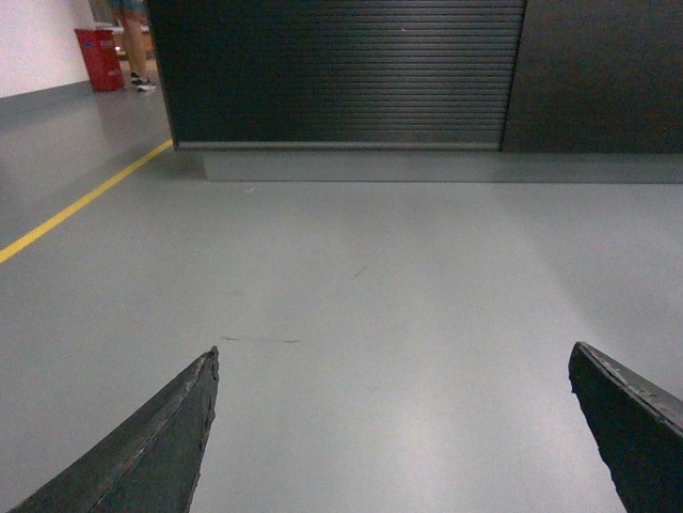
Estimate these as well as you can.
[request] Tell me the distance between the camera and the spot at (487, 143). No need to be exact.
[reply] Around 1.7 m
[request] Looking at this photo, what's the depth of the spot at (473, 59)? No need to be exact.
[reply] Around 1.6 m
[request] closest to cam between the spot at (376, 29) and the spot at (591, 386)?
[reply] The spot at (591, 386)
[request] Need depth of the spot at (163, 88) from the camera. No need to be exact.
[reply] Around 1.6 m
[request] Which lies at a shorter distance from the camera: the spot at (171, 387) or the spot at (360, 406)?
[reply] The spot at (171, 387)
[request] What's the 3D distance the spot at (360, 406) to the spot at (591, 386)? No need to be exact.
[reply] Around 0.8 m
